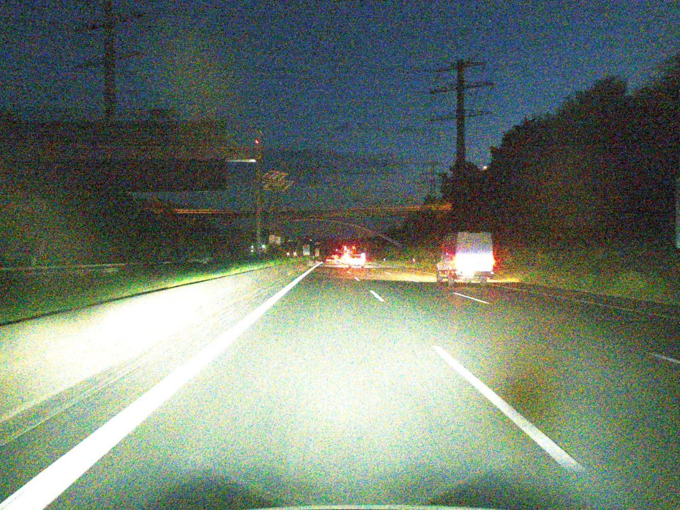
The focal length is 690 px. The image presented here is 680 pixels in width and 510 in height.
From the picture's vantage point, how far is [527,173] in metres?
73.7

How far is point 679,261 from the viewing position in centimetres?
3068

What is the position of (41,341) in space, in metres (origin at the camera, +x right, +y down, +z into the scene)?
(-3.17, 0.87, 7.33)

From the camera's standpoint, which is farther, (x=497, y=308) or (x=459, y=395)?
(x=497, y=308)

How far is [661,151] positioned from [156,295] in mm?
41307

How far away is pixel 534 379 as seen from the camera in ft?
28.0

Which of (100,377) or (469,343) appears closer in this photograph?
(100,377)

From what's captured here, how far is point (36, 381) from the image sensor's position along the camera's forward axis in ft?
23.0

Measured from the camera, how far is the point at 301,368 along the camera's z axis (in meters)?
9.24

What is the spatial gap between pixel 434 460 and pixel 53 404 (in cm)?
393

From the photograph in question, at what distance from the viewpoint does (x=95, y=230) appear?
75.4 meters

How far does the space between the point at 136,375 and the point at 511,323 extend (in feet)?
30.8

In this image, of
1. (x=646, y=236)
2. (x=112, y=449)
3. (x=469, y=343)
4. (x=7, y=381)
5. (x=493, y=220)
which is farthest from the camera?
(x=493, y=220)

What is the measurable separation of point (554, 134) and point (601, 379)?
6096cm

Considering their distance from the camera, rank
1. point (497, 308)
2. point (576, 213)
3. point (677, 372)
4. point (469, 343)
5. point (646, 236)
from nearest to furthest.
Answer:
point (677, 372) → point (469, 343) → point (497, 308) → point (646, 236) → point (576, 213)

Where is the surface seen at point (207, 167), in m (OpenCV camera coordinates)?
(-8.35, -5.28, 43.32)

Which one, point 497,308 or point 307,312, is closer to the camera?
point 307,312

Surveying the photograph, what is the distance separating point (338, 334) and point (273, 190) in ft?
126

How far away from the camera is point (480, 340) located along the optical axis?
482 inches

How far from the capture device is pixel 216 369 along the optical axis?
9066mm

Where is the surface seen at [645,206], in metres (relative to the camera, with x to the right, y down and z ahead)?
(17.25, -2.63, 38.59)

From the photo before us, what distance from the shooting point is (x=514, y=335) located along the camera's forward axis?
1317cm

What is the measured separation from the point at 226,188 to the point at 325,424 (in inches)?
1507
